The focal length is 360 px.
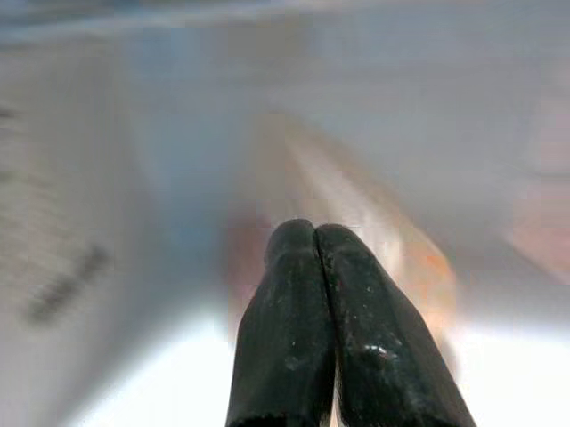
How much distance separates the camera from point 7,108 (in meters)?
0.176

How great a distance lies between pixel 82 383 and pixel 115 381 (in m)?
0.017

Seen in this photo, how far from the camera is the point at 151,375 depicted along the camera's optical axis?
0.619 feet

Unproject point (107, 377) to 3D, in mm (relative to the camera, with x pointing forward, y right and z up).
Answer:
(190, -97, -90)

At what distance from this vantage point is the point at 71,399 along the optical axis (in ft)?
0.592

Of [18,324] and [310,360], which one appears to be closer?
[310,360]

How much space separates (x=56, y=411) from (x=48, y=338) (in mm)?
39

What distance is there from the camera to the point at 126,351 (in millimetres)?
201

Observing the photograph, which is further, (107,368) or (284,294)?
(107,368)

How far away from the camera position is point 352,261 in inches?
2.83

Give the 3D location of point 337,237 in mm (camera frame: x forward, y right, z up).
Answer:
(82, 12, -6)

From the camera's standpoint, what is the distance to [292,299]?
62 millimetres

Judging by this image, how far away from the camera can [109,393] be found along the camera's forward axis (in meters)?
0.183

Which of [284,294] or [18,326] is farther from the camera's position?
[18,326]

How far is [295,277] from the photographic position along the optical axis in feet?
0.216

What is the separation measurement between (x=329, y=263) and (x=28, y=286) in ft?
0.637

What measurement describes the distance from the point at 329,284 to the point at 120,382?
0.172 metres

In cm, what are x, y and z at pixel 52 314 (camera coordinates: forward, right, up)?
(20.3, -13.5, -6.0)

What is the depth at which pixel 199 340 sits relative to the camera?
0.205 meters

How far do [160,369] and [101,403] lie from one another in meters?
0.031

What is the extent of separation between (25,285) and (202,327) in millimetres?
98
